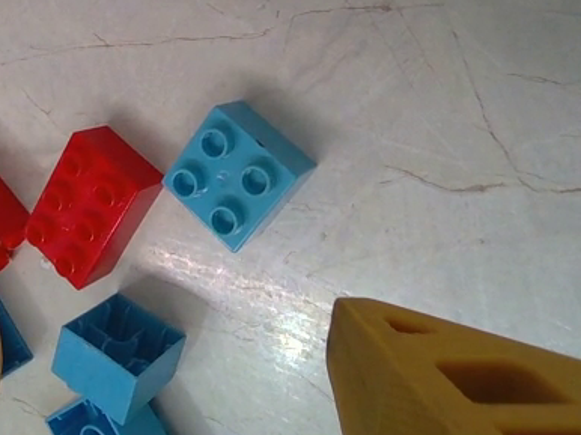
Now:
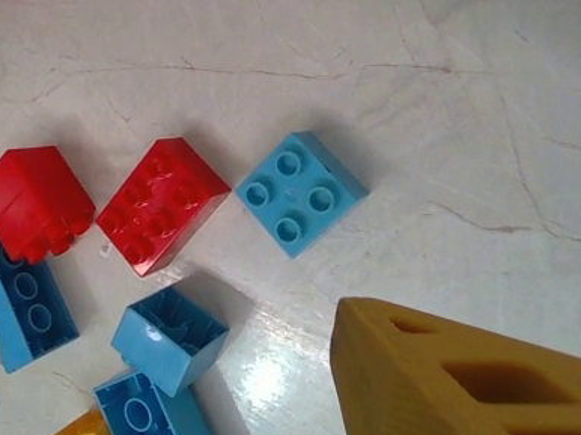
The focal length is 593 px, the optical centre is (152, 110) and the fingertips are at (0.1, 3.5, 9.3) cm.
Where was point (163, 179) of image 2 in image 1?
[84, 177]
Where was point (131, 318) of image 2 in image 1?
[68, 339]
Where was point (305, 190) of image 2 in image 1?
[236, 172]
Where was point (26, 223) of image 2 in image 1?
out of view
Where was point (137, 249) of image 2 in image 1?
[68, 258]
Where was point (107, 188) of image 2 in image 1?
[37, 193]
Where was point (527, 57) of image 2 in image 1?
out of view
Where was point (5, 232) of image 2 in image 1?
out of view
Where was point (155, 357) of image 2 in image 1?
[98, 382]
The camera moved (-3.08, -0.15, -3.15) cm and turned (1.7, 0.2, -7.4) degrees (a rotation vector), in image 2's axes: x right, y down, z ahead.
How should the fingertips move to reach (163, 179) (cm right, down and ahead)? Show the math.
Match in image 1: (84, 177)
Lens distortion: small
Without the rotation = (84, 177) rotated by (-1.7, -0.2, 7.4) degrees = (72, 185)
Disparity in x = 72 - 163 = -91 px
Pixels from centre = 72 - 152 = -80 px
Depth = (focal length * move right - pixels from centre * move ahead) / disparity = (593 * (-3.08) - (-80) * (-3.15)) / (-91) = (-1826.44 - 252) / (-91) = -2078.44 / (-91) = 22.8 cm
Right of the camera = (x - centre x) * depth / focal length = (163 - 152) * 22.8 / 593 = 0.4 cm
Down from the camera = (y - centre y) * depth / focal length = (179 - 110) * 22.8 / 593 = 2.7 cm
Offset = (right, down, depth) - fingertips = (0.4, 2.7, 22.8) - (0.1, 3.5, 9.3) = (0.3, -0.8, 13.5) cm
Would the fingertips close on that exact spot? no
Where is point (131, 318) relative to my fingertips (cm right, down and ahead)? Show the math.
Match in image 1: (68, 339)
Lens distortion: small
Without the rotation = (68, 339) rotated by (-1.7, -0.2, 7.4) degrees = (35, 346)
Disparity in x = 35 - 131 = -96 px
Pixels from centre = 35 - 152 = -117 px
Depth = (focal length * move right - pixels from centre * move ahead) / disparity = (593 * (-3.08) - (-117) * (-3.15)) / (-96) = (-1826.44 - 368.55) / (-96) = -2194.99 / (-96) = 22.9 cm
Right of the camera = (x - centre x) * depth / focal length = (131 - 152) * 22.9 / 593 = -0.8 cm
Down from the camera = (y - centre y) * depth / focal length = (318 - 110) * 22.9 / 593 = 8.0 cm
Offset = (right, down, depth) - fingertips = (-0.8, 8.0, 22.9) - (0.1, 3.5, 9.3) = (-0.9, 4.5, 13.6) cm
Would the fingertips close on that exact spot? no
